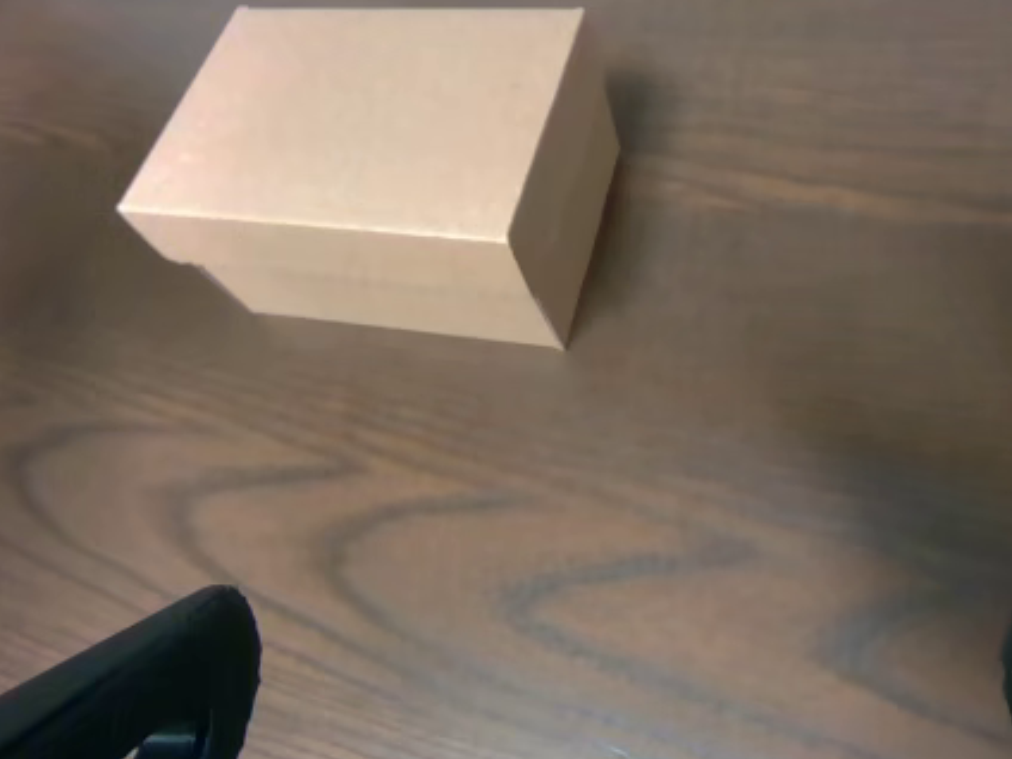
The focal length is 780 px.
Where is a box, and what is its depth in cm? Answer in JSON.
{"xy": [373, 177], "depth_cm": 33.0}
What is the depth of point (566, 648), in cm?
32.9
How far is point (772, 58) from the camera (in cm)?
46.0
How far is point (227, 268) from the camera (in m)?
0.38
